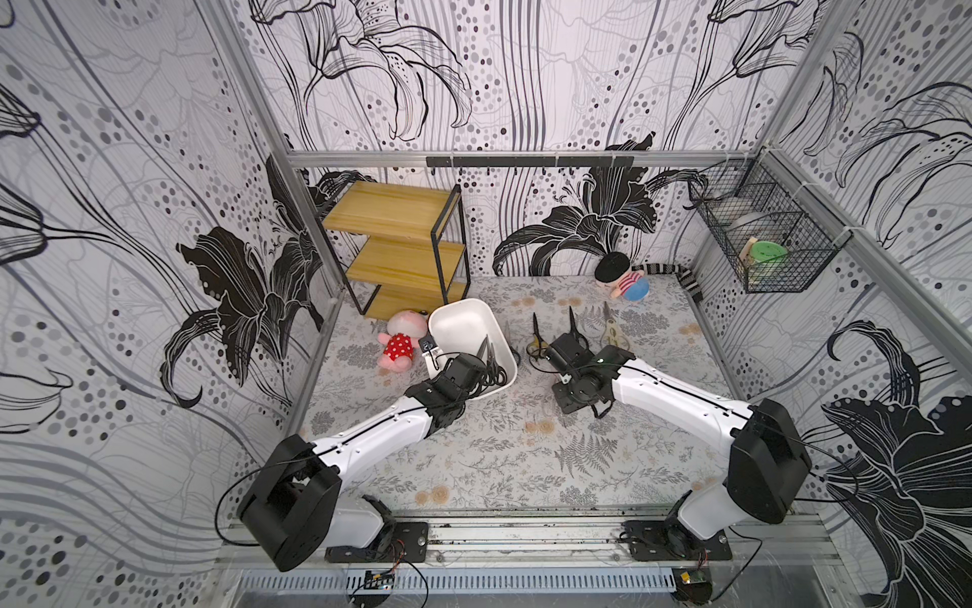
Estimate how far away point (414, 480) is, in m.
0.840
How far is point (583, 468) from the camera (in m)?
0.848
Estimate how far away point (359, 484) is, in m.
0.833
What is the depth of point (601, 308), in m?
1.153
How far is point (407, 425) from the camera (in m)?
0.554
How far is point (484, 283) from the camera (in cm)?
123.2
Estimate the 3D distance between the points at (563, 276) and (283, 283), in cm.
83.4
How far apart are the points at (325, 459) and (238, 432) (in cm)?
51.0
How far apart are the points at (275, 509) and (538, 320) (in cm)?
81.5
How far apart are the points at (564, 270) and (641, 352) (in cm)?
37.9
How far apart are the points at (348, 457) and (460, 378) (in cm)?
23.7
